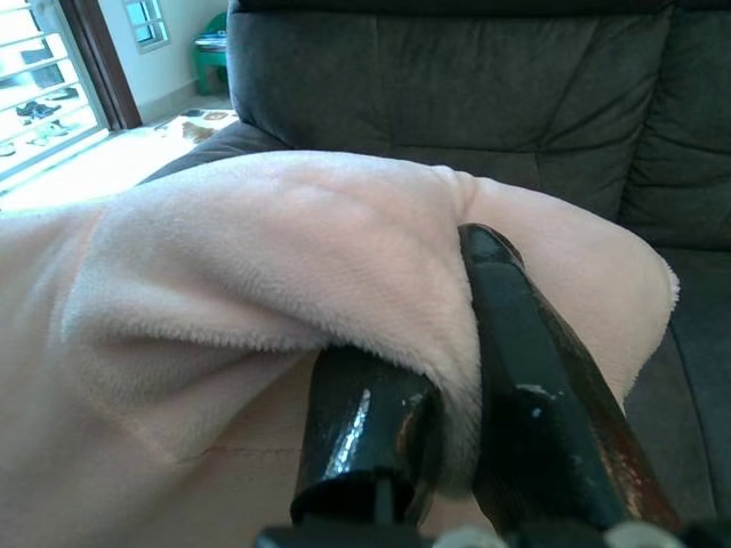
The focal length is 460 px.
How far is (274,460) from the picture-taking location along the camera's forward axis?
82mm

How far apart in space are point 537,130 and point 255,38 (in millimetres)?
478

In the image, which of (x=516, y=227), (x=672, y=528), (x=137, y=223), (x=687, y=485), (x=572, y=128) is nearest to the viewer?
(x=672, y=528)

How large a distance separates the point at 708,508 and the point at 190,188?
0.524 m

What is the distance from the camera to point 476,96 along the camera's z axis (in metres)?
0.678

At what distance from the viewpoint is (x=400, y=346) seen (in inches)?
2.17

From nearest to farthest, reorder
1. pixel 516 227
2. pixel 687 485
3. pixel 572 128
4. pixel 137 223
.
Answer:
pixel 137 223, pixel 516 227, pixel 687 485, pixel 572 128

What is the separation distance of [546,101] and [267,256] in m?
0.711

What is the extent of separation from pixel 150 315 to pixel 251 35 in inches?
31.87

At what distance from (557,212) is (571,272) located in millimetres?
20

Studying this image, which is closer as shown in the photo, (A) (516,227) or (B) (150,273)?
(B) (150,273)

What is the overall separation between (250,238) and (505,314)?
3.6 centimetres

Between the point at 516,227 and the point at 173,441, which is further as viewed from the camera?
the point at 516,227

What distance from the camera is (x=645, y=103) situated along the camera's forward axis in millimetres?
654

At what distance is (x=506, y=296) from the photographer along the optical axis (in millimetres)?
64

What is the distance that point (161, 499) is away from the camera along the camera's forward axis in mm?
84

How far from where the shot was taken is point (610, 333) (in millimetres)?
85

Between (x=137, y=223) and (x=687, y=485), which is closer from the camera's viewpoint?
(x=137, y=223)

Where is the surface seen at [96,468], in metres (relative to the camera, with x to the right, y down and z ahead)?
(-0.049, 0.037, 0.083)

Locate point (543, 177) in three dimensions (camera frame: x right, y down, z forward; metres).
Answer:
(0.276, -0.136, 0.698)

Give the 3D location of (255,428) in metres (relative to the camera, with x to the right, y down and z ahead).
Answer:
(-0.019, 0.028, 0.079)

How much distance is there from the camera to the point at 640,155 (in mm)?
677

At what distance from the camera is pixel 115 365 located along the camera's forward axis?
7.3cm
